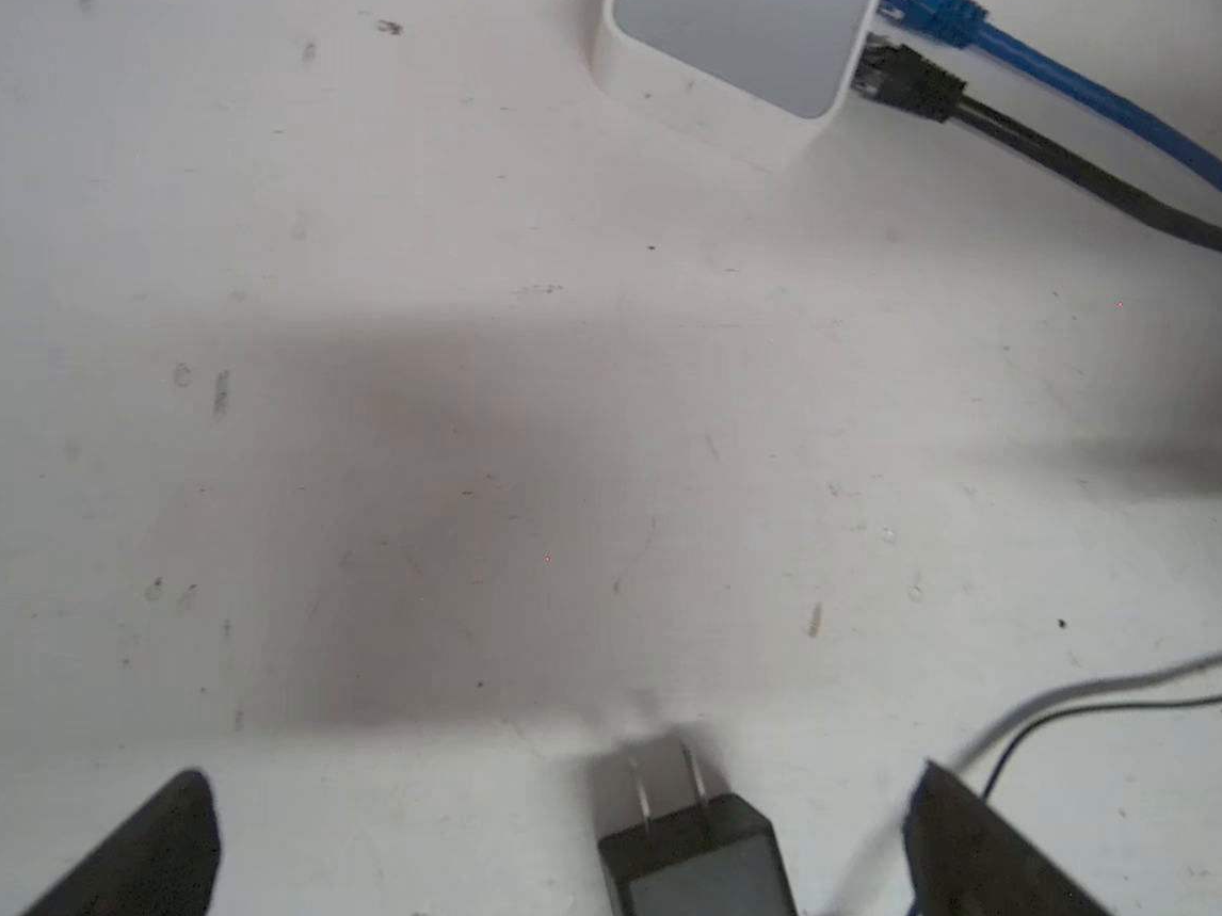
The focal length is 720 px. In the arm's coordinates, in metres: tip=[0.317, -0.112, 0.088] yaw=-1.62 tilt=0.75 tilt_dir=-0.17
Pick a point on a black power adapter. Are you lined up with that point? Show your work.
Black power adapter: at (698, 878)
Going straight down, the gripper lands at: (509, 718)
Offset right in the picture ≈ 0.036 m
Offset up in the picture ≈ -0.024 m
Picture right, in the arm's axes = (cos(yaw), sin(yaw)) = (cos(-1.62), sin(-1.62)) = (-0.049, -0.999)
Picture up, in the arm's axes = (-sin(yaw), cos(yaw)) = (0.999, -0.049)
Move = offset right × picture right + offset up × picture up = 0.036 × (-0.049, -0.999) + (-0.024) × (0.999, -0.049) = (-0.026, -0.035) m
Target = tip + move = (0.317, -0.112) + (-0.026, -0.035) = (0.291, -0.147) m
Distance to move = √((-0.026)² + (-0.035)²) = 0.044 m
Lined up (within 0.02 m)? 0.044 ≥ 0.02, so no
